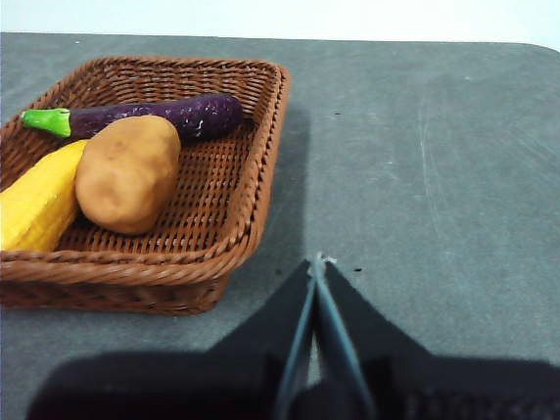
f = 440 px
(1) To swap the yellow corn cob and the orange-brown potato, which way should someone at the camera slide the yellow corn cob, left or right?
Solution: Right.
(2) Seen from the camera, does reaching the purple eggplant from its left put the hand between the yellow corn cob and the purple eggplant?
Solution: Yes.
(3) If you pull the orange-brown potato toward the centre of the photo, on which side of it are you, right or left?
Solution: Right.
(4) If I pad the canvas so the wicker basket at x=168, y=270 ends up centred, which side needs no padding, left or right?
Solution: Right.
